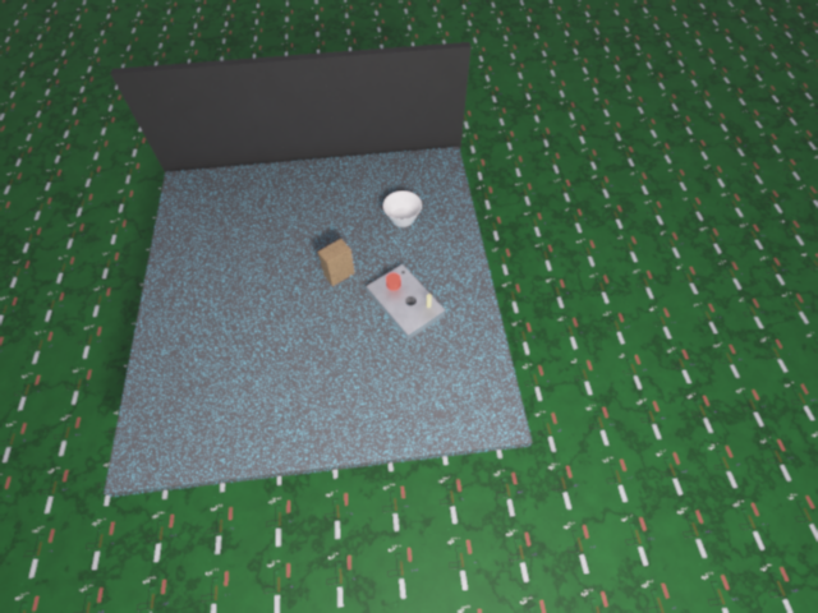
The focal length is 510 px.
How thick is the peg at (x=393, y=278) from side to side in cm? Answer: 3.4 centimetres
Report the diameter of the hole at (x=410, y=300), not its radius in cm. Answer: 2.6 centimetres
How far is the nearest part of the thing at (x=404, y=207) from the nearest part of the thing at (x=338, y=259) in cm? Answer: 14.5 centimetres
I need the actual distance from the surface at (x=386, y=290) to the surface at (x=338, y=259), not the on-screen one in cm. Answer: 12.5 centimetres
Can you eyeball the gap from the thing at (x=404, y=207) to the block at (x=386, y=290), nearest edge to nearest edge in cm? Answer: 11.5 centimetres
